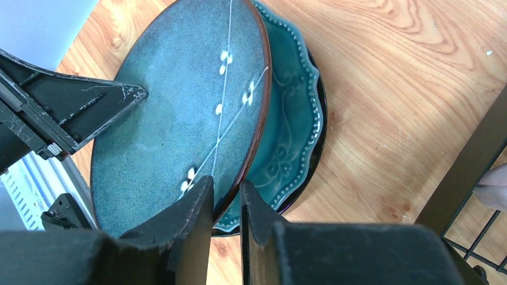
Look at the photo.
(1) Lateral offset, tool tip to the blue patterned bowl near [293, 123]?
Solution: Right 0.049 m.
(2) distance left right from fingers to the plate near [188, 136]?
Solution: Left 0.030 m.
(3) Along the tool's pointing axis, how far past the tip is the blue patterned bowl near [293, 123]?
Solution: ~0.066 m.
(4) how far forward along the gripper's axis is the plate near [188, 136] relative to the finger tips
Solution: ~0.057 m.
